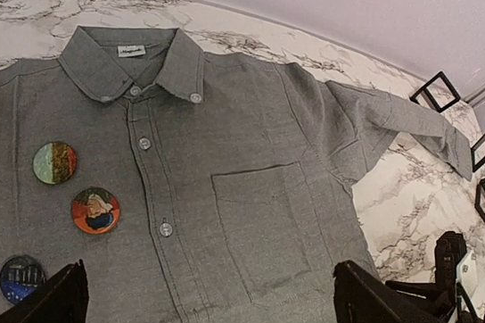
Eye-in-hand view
With respect to the garment seen at (255, 219), is the brooches seen at (95, 211) on the right or the left as seen in the photo?
A) right
B) left
=> B
Hey, if I nudge the gripper 200 mm forward, are the fingertips going to end up short of the brooches seen at (95, 211)?
A) No
B) Yes
=> A
Will moving the gripper forward by 90 mm undershoot the garment seen at (255, 219) at the fingertips?
A) No
B) Yes
=> B
